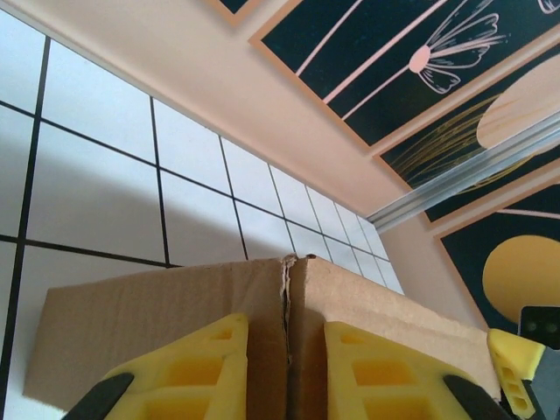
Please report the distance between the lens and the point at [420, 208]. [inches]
32.3 in
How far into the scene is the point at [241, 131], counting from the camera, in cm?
49.5 cm
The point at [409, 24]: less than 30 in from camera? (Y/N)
Y
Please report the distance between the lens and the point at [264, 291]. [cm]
8.9 cm
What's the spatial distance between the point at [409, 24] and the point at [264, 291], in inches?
17.8 in
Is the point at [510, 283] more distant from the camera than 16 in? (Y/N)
Y
